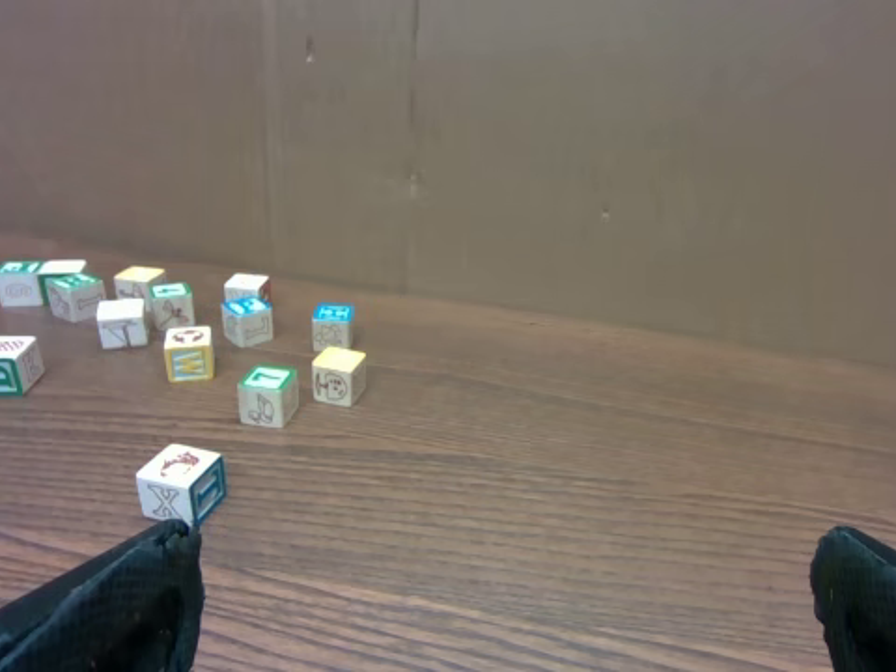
<question>Do I correct left or right to get aligned with the cream cube at pixel (266, 391)?</question>
<answer>left</answer>
<question>how much further forward from the fingertips to the cream cube at pixel (266, 391)
Report lengths in cm. No need to be exact.</question>
<answer>28</answer>
